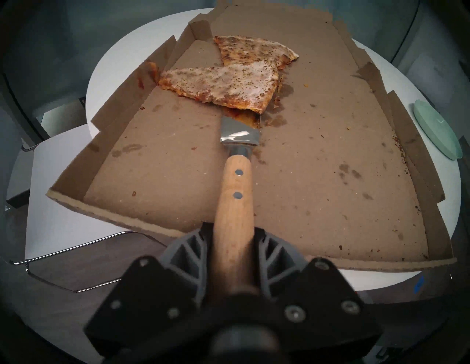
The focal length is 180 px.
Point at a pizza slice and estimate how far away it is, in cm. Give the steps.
Pixel: (237, 86)
Edge pixels: (181, 95), (277, 85)
Size in pixels = √((277 − 181)² + (95 − 85)²) = 97 px
Physical size ≈ 13.8 cm
Distance = focal length × physical size / size in pixels = 180 × 13.8 / 97 = 25.6 cm
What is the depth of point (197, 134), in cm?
21.9
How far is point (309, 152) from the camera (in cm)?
22.2
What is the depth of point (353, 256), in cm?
16.2
